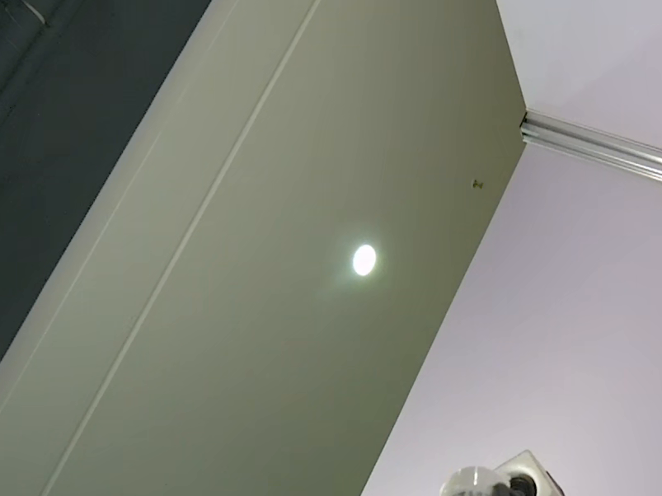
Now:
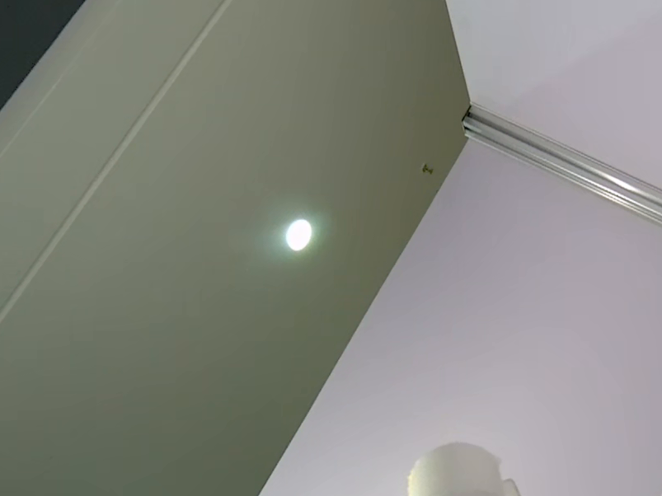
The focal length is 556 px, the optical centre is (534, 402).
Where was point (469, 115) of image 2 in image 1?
[526, 121]
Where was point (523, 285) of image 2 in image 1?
[590, 276]
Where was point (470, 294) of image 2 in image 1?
[540, 290]
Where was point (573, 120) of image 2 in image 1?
[628, 112]
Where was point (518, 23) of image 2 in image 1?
[571, 26]
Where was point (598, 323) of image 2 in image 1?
out of view
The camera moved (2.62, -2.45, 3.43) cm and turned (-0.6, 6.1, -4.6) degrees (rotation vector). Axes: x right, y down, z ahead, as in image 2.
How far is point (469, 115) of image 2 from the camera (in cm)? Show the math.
In image 1: (526, 121)
Lens distortion: small, but non-square pixels can throw off triangulation
Estimated depth ≈ 87.5 cm
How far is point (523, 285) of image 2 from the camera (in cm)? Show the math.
In image 1: (590, 276)
Lens distortion: small, but non-square pixels can throw off triangulation
Estimated depth ≈ 83.1 cm
